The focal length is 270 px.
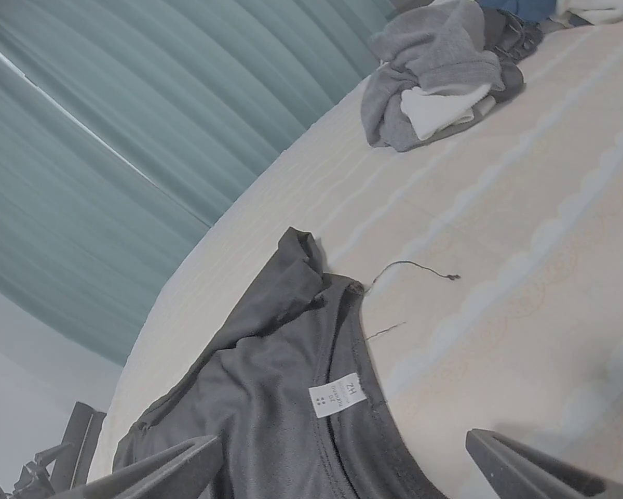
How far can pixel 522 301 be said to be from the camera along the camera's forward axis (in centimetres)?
11.2

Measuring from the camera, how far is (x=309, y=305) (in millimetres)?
222

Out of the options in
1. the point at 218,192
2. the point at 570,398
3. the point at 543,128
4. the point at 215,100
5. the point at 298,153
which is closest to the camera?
the point at 570,398

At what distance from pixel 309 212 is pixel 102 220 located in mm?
1702

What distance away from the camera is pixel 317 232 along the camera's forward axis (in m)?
0.336

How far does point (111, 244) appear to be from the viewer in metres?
1.556

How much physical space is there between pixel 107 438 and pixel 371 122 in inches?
37.80

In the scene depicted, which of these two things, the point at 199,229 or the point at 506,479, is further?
the point at 199,229

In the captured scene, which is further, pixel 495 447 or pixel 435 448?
pixel 435 448

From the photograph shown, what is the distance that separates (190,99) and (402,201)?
1465 mm

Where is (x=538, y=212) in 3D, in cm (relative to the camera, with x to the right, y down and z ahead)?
(13.9, -2.9, 13.5)

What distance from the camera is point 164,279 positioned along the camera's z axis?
1.729 meters

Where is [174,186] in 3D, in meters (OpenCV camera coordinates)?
(-0.784, -0.379, 1.480)

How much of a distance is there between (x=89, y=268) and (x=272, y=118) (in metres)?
1.560

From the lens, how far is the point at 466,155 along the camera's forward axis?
0.226m

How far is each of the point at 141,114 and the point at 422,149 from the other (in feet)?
5.094

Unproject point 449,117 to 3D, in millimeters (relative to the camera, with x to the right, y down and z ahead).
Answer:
(140, -144, 254)

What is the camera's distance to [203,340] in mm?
389

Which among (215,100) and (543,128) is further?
(215,100)

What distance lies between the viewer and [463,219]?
18.0 cm

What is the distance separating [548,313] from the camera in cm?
9.8

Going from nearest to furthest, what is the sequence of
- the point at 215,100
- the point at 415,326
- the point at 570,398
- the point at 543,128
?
the point at 570,398
the point at 415,326
the point at 543,128
the point at 215,100
